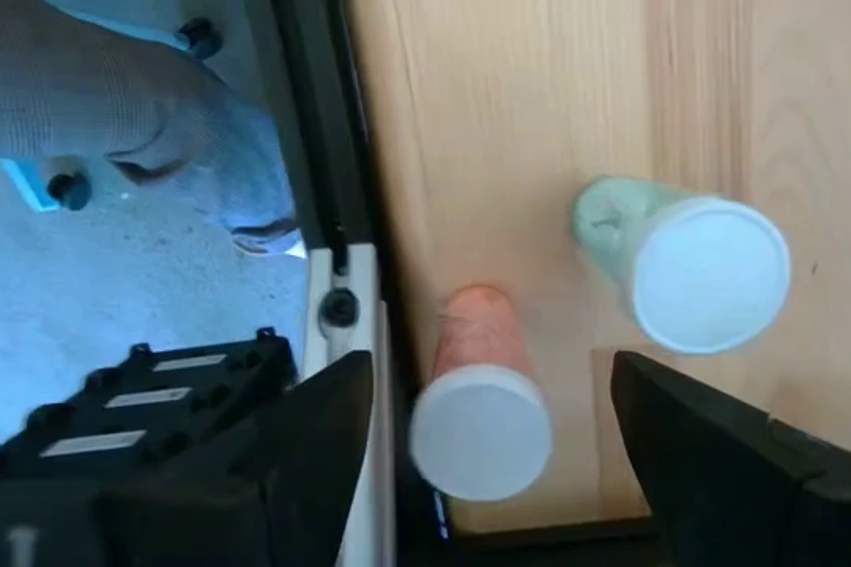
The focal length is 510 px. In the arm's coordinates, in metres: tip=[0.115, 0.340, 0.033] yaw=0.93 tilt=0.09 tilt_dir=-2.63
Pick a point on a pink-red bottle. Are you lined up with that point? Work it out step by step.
Pink-red bottle: pixel (479, 392)
Where the gripper would land: (502, 363)
Gap right in the image ≈ -0.004 m
Gap up in the image ≈ 0.000 m
Image right, in the arm's axes = (cos(yaw), sin(yaw)) = (cos(0.93), sin(0.93)) = (0.598, 0.802)
Image up, in the arm's axes = (-sin(yaw), cos(yaw)) = (-0.802, 0.598)
Move = gap right * image right + gap up * image up = -0.004 * (0.598, 0.802) + 0.000 * (-0.802, 0.598) = (-0.002, -0.003) m
Target = tip + move = (0.115, 0.340) + (-0.002, -0.003) = (0.113, 0.337) m
Distance to move = sqrt((-0.002)^2 + (-0.003)^2) = 0.004 m
Lined up (within 0.02 m)? 0.004 < 0.02, so yes
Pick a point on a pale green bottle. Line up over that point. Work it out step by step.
Pale green bottle: pixel (684, 259)
Where the gripper would land: (502, 363)
Gap right in the image ≈ 0.028 m
Gap up in the image ≈ 0.029 m
Image right, in the arm's axes = (cos(yaw), sin(yaw)) = (cos(0.93), sin(0.93)) = (0.598, 0.802)
Image up, in the arm's axes = (-sin(yaw), cos(yaw)) = (-0.802, 0.598)
Move = gap right * image right + gap up * image up = 0.028 * (0.598, 0.802) + 0.029 * (-0.802, 0.598) = (-0.007, 0.040) m
Target = tip + move = (0.115, 0.340) + (-0.007, 0.040) = (0.108, 0.380) m
Distance to move = sqrt((-0.007)^2 + 0.040^2) = 0.041 m
Lined up to begin with (within 0.02 m)? 0.041 >= 0.02, so no
